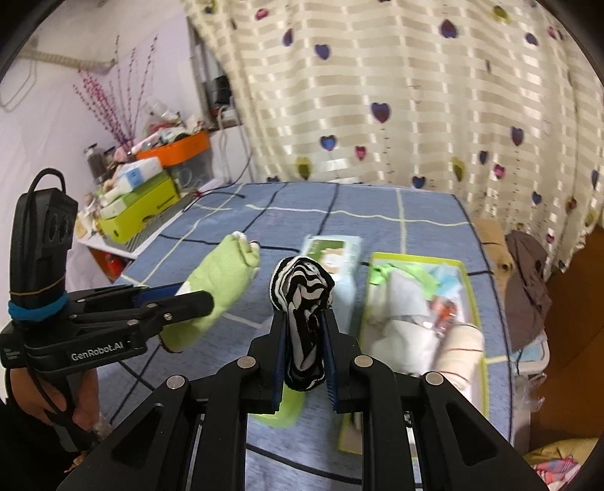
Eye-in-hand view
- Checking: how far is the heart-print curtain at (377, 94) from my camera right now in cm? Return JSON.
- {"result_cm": 50.3}
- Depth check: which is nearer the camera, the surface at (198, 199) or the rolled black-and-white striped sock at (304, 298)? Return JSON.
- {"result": "rolled black-and-white striped sock at (304, 298)"}
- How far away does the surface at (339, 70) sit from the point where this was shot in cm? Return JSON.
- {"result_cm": 47.1}
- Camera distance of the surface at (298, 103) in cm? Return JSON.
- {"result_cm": 54.7}
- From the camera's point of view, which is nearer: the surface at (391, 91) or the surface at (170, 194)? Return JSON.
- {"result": "surface at (391, 91)"}
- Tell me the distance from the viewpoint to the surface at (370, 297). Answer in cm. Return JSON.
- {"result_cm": 30.3}
